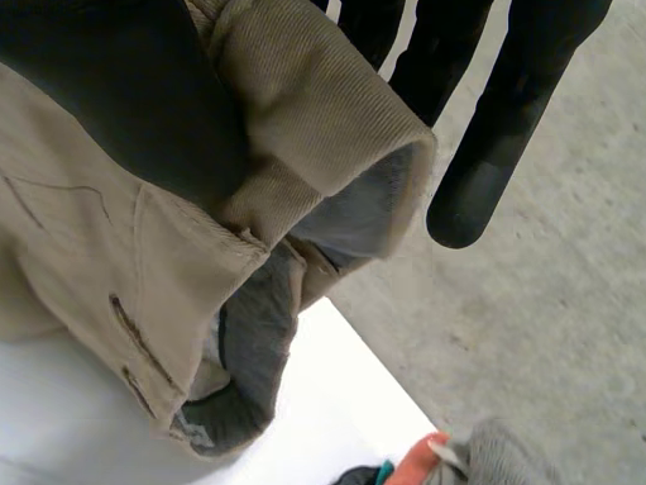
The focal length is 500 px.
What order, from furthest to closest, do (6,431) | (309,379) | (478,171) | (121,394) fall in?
1. (309,379)
2. (121,394)
3. (6,431)
4. (478,171)

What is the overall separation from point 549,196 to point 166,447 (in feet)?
1.722

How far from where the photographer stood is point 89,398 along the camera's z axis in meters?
0.347

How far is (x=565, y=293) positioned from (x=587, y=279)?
0.030 meters

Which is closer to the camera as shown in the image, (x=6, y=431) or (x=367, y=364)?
(x=6, y=431)

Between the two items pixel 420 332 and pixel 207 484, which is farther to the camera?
pixel 420 332

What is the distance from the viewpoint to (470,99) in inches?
25.53

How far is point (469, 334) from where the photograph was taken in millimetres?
691

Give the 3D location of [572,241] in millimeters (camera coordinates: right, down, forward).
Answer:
(311, -2, 631)

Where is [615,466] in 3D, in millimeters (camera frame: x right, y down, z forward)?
(372, 285, 648)

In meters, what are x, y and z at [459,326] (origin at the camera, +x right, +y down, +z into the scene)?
(0.188, 0.115, 0.694)

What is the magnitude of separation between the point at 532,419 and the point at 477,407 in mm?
72

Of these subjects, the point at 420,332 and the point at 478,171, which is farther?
the point at 420,332

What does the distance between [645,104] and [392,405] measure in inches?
18.91

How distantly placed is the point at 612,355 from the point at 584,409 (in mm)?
81

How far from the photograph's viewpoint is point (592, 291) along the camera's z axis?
630 millimetres

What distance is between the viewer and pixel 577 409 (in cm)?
65.5

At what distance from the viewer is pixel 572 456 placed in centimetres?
66.5

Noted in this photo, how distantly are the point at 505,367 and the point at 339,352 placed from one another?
225 mm

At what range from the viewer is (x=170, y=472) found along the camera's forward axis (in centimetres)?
35.4

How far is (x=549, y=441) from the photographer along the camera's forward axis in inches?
26.43

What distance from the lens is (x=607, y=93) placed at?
0.596 m

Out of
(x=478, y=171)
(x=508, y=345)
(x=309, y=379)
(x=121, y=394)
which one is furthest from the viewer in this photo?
(x=508, y=345)
